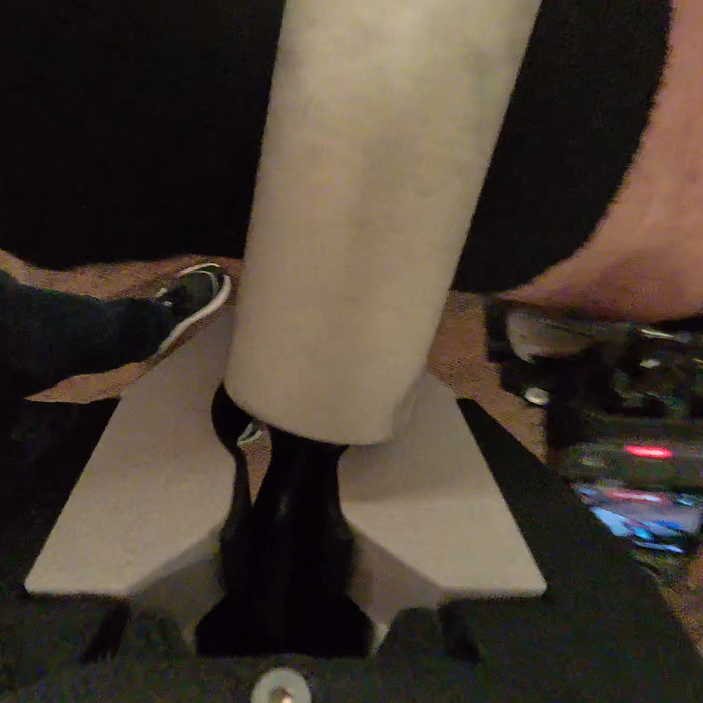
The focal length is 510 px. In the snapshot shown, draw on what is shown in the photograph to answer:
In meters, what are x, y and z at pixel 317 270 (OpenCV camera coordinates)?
(-0.005, -0.010, 0.066)

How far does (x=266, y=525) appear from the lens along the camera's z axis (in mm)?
94

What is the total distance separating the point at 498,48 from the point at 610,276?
0.090 metres

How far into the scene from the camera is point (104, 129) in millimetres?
75

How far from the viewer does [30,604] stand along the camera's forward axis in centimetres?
5.7

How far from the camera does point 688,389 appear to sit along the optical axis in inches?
5.19

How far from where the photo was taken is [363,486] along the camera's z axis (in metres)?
0.078

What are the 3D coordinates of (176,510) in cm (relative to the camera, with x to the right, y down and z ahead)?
(-2.5, 2.3, 7.0)

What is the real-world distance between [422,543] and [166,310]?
117.5 centimetres

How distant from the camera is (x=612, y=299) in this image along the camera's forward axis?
0.484 feet

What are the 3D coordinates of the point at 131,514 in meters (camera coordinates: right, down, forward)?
(-0.031, 0.023, 0.069)

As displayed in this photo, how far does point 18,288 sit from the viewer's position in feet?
1.863

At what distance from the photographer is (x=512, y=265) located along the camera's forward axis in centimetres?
12.1

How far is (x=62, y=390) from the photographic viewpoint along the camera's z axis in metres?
1.277
